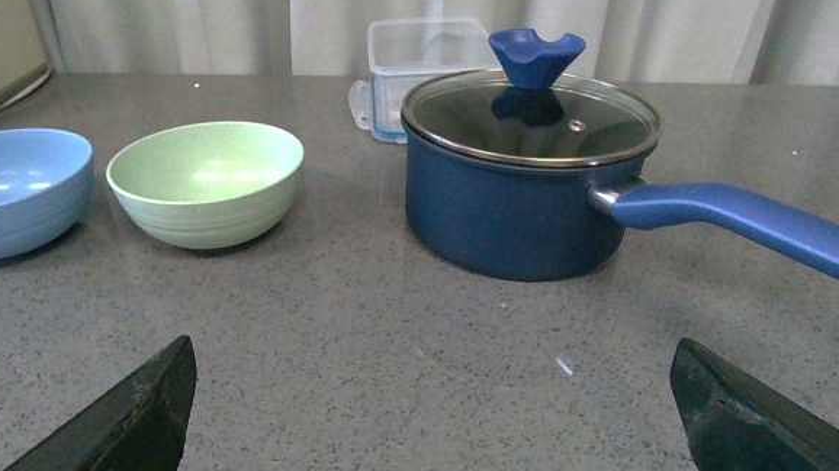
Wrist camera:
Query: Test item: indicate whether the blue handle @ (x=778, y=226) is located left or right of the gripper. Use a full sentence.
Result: Horizontally, the blue handle @ (x=778, y=226) is offset from the gripper to the right.
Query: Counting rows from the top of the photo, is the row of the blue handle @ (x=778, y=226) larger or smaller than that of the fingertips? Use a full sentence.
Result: The row number is smaller for the blue handle @ (x=778, y=226).
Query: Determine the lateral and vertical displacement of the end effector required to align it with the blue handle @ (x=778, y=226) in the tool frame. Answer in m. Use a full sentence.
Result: The in-plane displacement from the gripper axis to the blue handle @ (x=778, y=226) amounts to 0.168 m right and 0.057 m down.
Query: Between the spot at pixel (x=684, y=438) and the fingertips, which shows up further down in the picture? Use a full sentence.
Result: In the picture, the spot at pixel (x=684, y=438) appears further down.
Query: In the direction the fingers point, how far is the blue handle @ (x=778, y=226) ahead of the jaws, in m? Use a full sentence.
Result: Counting only the direction the gripper points, the blue handle @ (x=778, y=226) is ahead of the jaw tips by 0.140 m.
